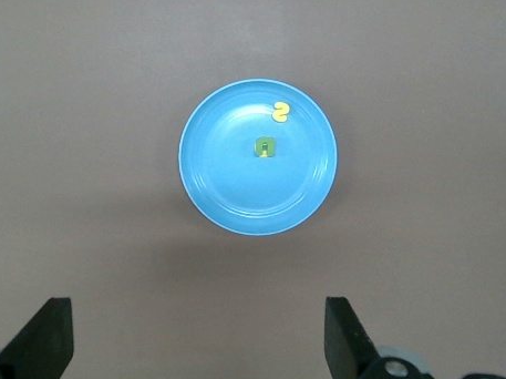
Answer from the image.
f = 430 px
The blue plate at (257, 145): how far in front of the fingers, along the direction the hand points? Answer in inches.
About 15.4 inches

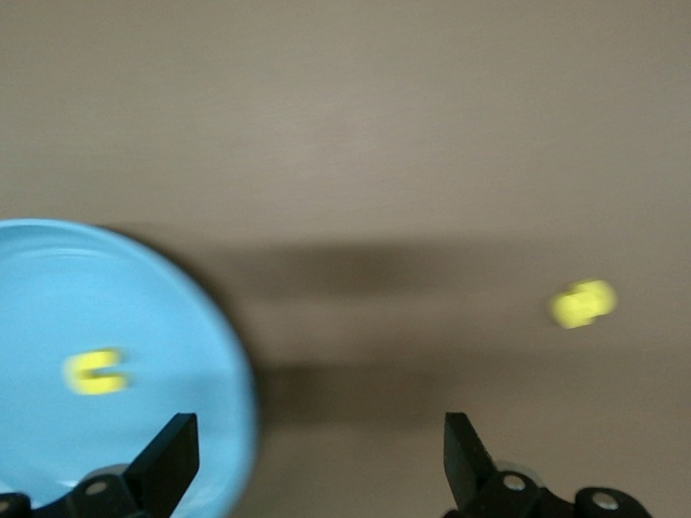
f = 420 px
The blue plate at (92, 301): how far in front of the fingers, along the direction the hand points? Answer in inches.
About 2.3 inches

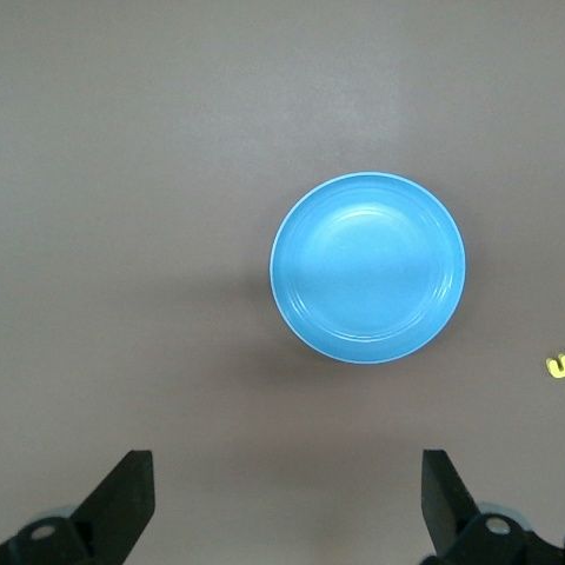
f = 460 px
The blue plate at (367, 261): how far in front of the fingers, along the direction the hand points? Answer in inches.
About 12.6 inches

